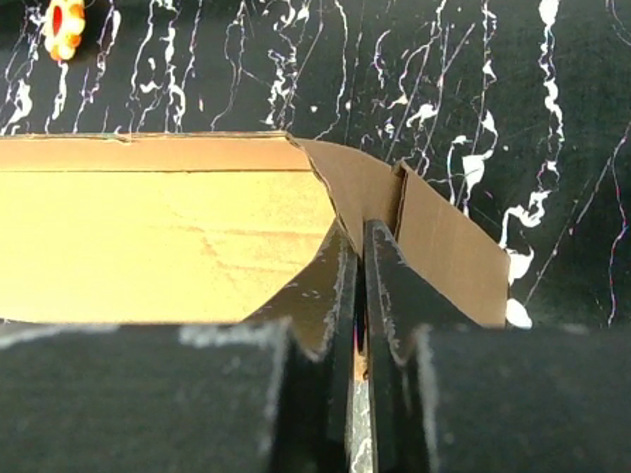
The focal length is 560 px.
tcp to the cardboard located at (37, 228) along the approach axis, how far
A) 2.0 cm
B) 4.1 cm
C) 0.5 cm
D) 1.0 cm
B
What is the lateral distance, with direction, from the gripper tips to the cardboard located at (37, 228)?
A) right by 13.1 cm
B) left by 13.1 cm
B
